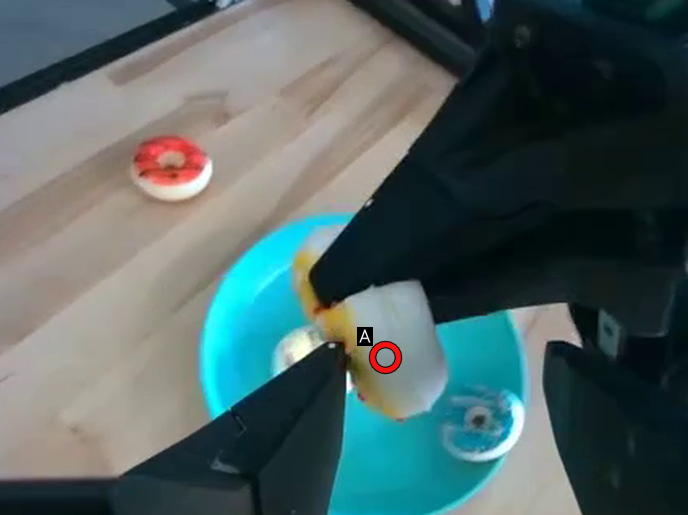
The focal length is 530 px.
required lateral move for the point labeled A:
Left.
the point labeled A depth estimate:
108 millimetres.
